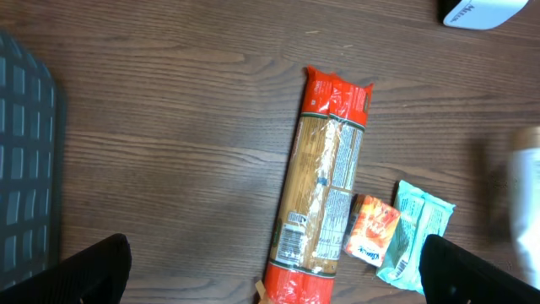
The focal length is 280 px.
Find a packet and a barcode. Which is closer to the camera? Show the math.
Packet: pixel (426, 211), depth ≈ 34.8 cm
Barcode: pixel (289, 248), depth ≈ 31.6 cm
Comparison: 31.6 < 34.8
Closer to the camera: barcode
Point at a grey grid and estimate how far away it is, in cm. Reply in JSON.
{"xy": [27, 84], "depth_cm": 25.1}
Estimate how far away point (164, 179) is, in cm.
33.4
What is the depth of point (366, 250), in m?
0.327
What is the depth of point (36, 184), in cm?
26.8
